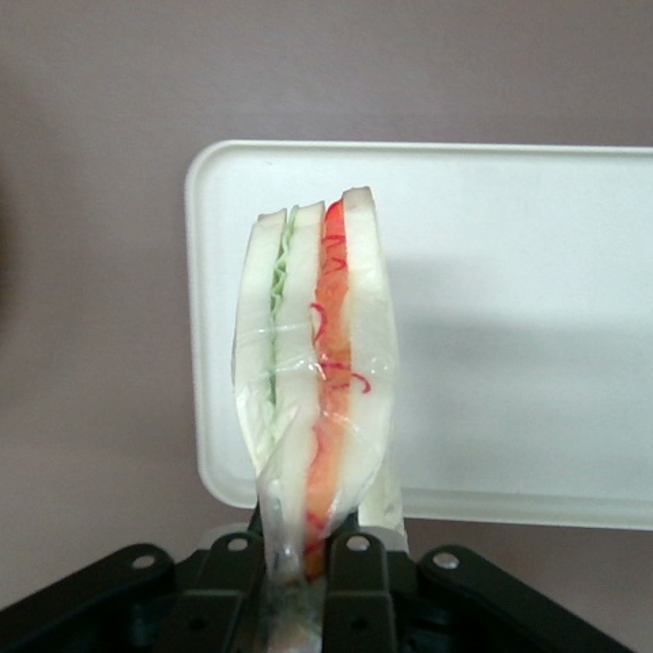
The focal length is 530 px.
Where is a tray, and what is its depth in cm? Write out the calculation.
Pixel: (566, 327)
Edge pixels: (476, 521), (483, 145)
Apparent size = sqrt((483 - 476)^2 + (521 - 145)^2) = 376 px
Real size: about 27.2 cm
Depth = focal length * real size / apparent size = 530 * 27.2 / 376 = 38.3 cm
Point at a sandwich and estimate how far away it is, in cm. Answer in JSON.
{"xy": [319, 396], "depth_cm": 15.2}
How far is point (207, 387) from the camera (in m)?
0.39
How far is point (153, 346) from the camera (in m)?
0.39
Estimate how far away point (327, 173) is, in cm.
35.3
